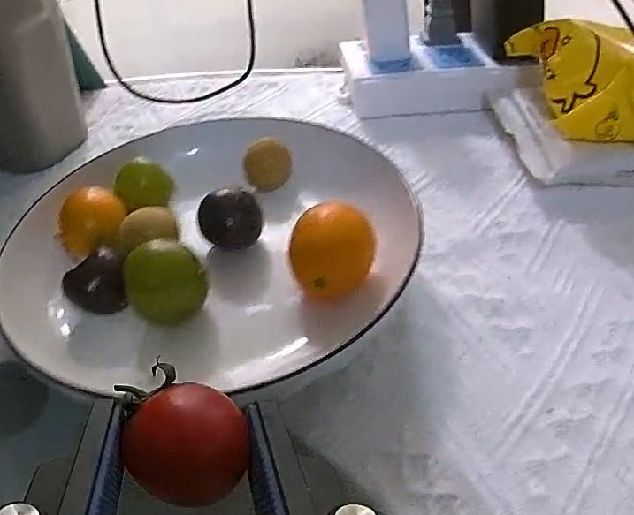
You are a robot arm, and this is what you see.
### At which pixel can you see a yellow bag, and how far away, in inches?
(623, 83), 9.1 inches

### What's the depth to the steel tumbler, in inches?
10.1

### dist the point at (408, 468) to the white plate near (402, 216), in inches?
3.8

